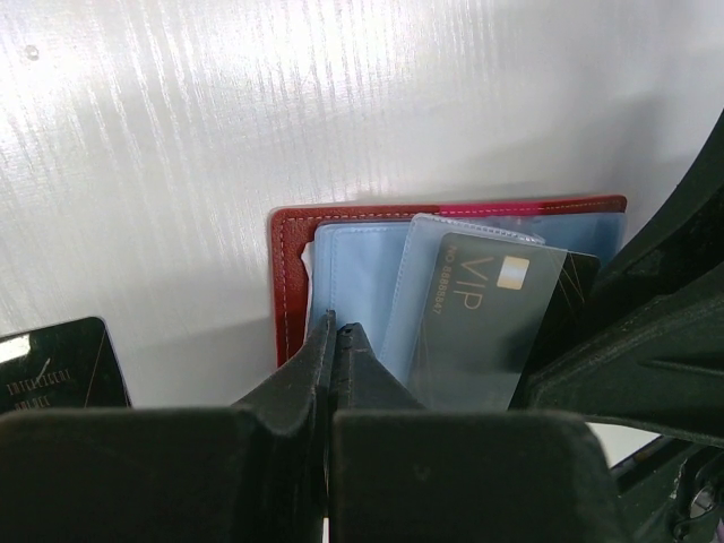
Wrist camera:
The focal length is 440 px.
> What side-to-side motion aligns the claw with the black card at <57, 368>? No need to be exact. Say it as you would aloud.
Left by eight centimetres.
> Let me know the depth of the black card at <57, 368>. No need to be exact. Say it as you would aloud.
Twelve centimetres.
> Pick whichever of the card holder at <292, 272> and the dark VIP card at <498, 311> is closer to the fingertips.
The card holder.
